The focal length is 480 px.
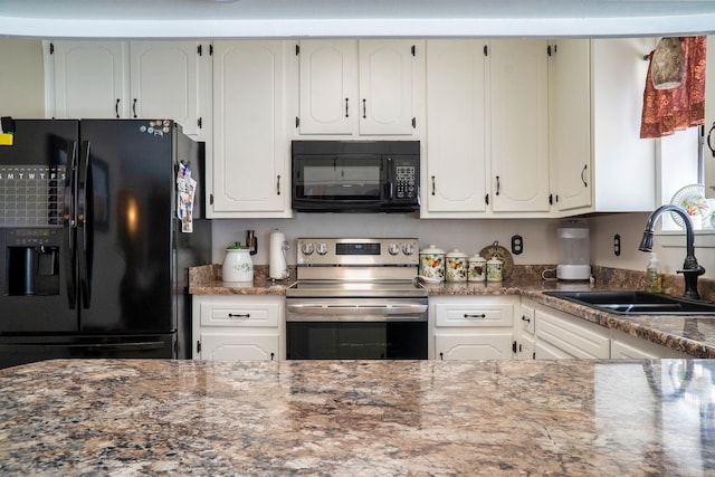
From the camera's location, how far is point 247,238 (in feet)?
10.2

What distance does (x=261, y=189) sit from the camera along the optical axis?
287 centimetres

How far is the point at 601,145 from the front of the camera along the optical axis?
2303 mm

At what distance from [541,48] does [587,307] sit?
174 cm

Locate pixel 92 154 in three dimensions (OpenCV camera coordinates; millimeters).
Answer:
(-1299, -410, 2355)

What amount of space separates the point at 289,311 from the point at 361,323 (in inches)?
15.0

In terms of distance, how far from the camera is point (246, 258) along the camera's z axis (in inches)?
116

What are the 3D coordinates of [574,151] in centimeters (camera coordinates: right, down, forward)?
(115, -46, 254)

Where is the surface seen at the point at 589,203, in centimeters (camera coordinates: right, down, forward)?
(114, -17, 236)

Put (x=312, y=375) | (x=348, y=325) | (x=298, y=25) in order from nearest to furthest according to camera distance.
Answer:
(x=298, y=25)
(x=312, y=375)
(x=348, y=325)

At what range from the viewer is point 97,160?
2361 mm

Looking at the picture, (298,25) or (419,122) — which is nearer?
(298,25)

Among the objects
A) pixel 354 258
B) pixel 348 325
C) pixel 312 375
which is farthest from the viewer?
pixel 354 258

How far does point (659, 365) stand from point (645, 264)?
189cm

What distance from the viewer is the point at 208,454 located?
48cm

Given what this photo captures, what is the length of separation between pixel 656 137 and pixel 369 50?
5.26 ft

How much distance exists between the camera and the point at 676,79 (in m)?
1.90

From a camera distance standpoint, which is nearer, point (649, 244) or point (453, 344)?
point (649, 244)

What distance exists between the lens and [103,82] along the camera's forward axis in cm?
288

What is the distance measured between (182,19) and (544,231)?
302 cm

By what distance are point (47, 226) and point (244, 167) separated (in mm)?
1049

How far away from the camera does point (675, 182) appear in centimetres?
226
